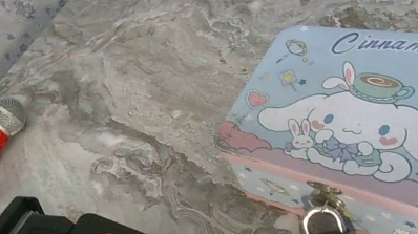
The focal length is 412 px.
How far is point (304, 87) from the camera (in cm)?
29.3
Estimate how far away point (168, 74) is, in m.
0.48
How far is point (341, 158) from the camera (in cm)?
25.4
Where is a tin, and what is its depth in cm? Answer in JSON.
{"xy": [362, 123], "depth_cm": 25.9}
